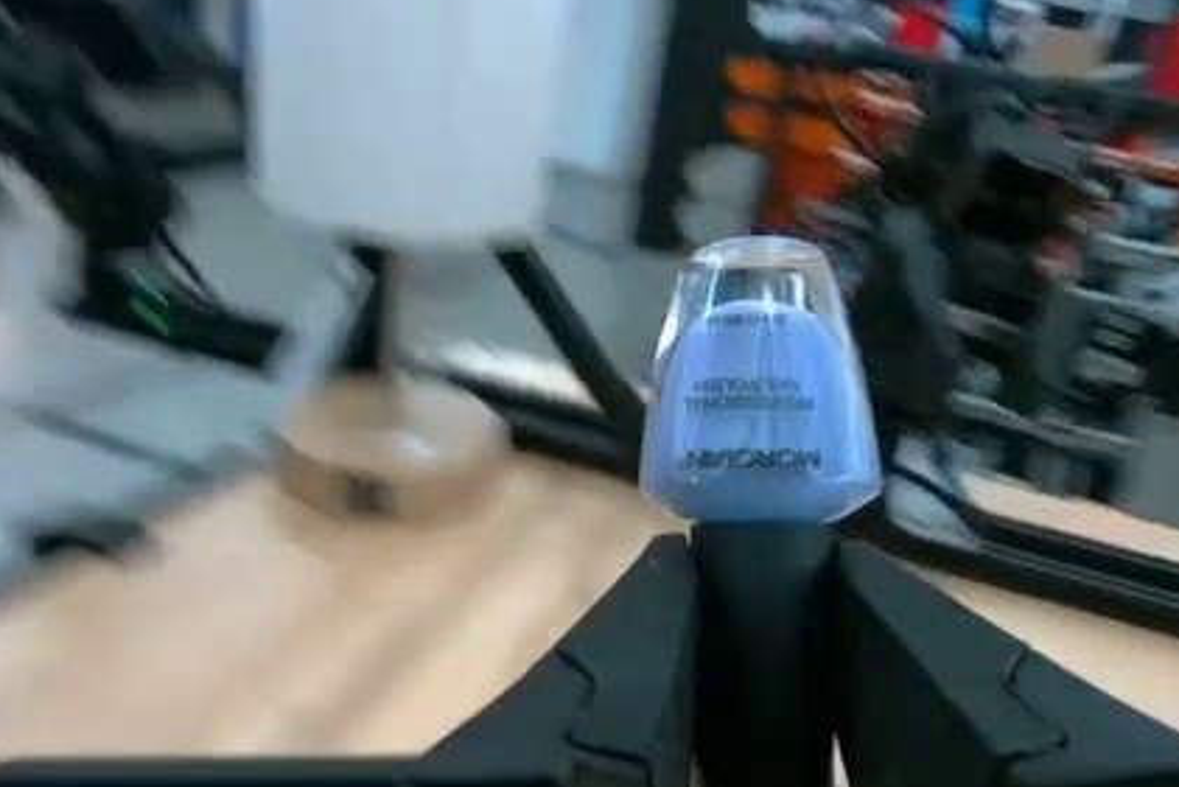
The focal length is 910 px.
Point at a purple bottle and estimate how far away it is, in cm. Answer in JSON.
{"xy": [757, 438], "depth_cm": 9.2}
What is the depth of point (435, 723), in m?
0.388
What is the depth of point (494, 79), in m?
0.445
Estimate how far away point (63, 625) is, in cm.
40.3
